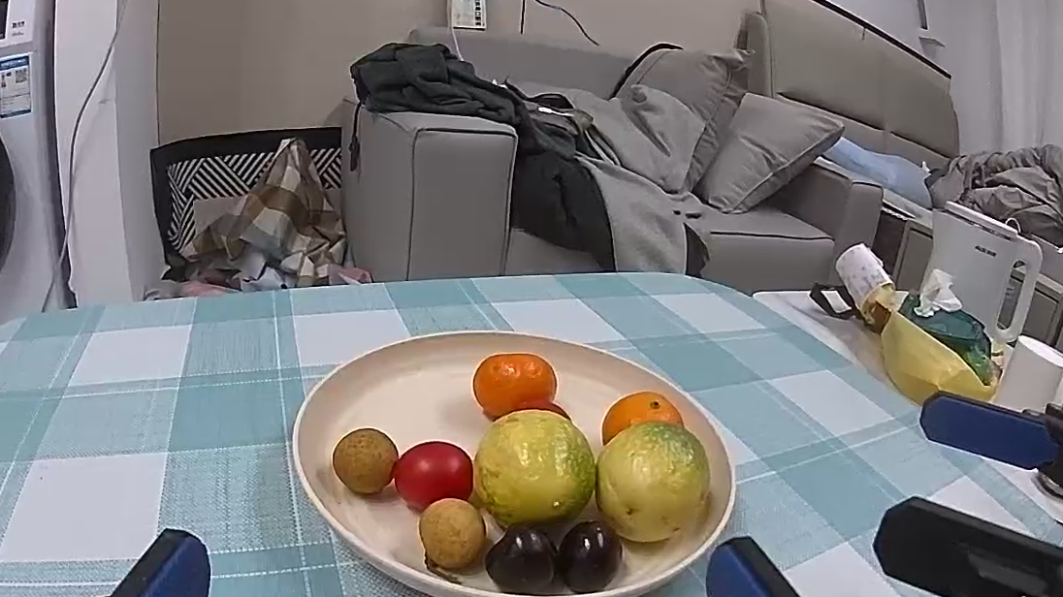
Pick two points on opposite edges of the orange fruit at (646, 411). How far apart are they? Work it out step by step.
Physical size ≈ 4.2 cm
Edges: (602, 423), (673, 404)
Size in pixels = √((673 - 602)² + (423 - 404)²) = 73 px
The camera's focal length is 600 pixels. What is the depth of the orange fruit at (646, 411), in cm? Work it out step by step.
Depth = focal length · physical size / size in pixels = 600 · 4.2 / 73 = 34.5 cm
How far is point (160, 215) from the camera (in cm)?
162.4
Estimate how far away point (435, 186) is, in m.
1.106
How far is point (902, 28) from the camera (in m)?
2.286
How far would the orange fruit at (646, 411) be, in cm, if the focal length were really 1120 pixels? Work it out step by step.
Depth = focal length · physical size / size in pixels = 1120 · 4.2 / 73 = 64.4 cm
